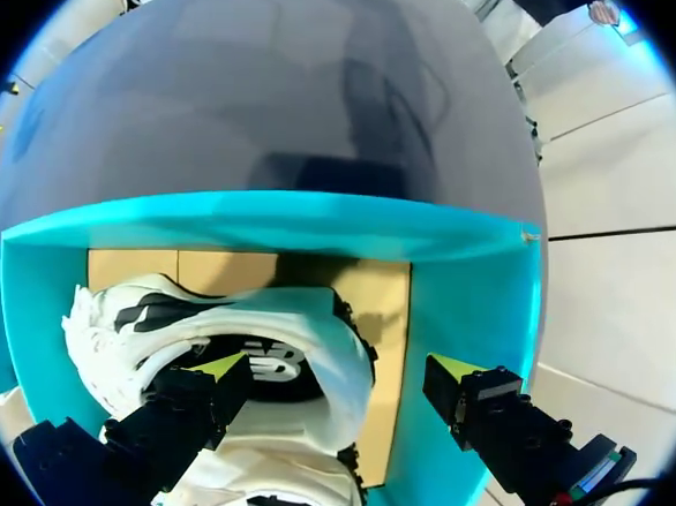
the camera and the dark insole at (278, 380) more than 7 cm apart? Yes
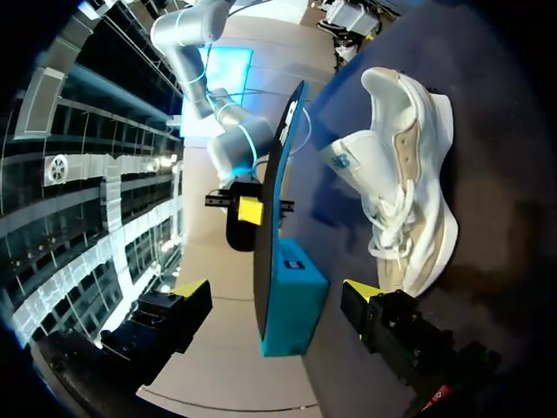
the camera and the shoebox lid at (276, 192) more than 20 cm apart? No
